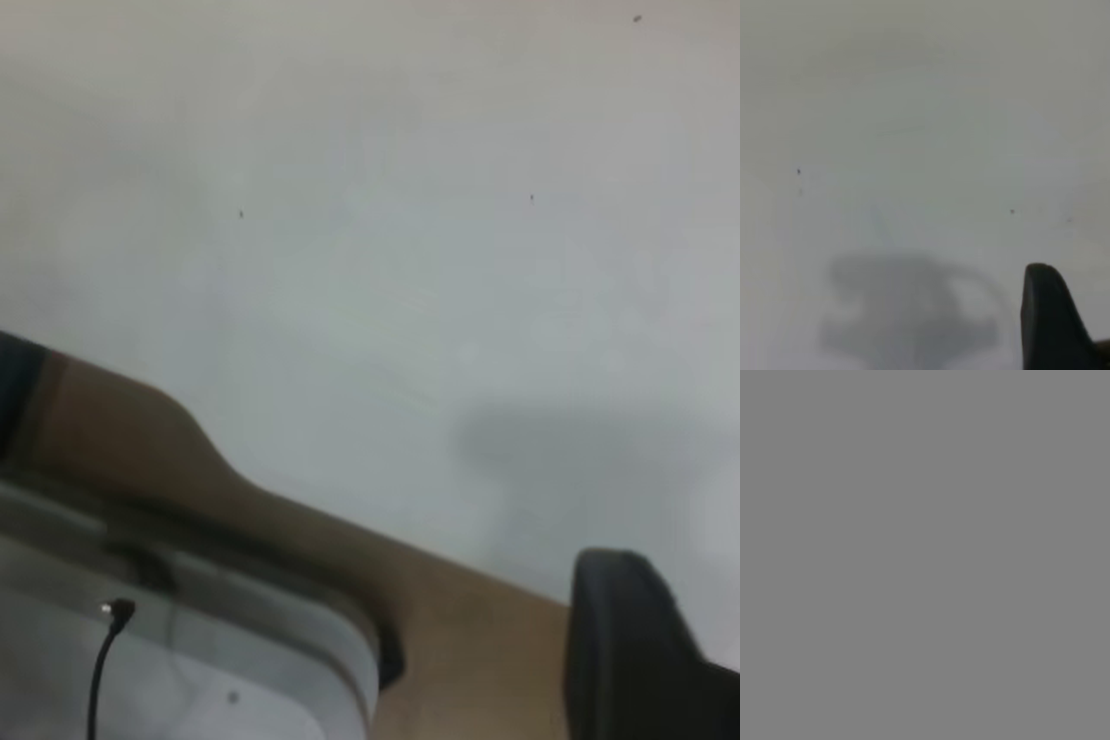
the white box at pixel (35, 637) observed depth - 76 cm
distance from the white box at pixel (35, 637) to pixel (590, 685) - 73 cm
camera-to-pixel (426, 286) distance - 46 cm
closer one (pixel (616, 423), pixel (5, 515)) - Pixel (616, 423)
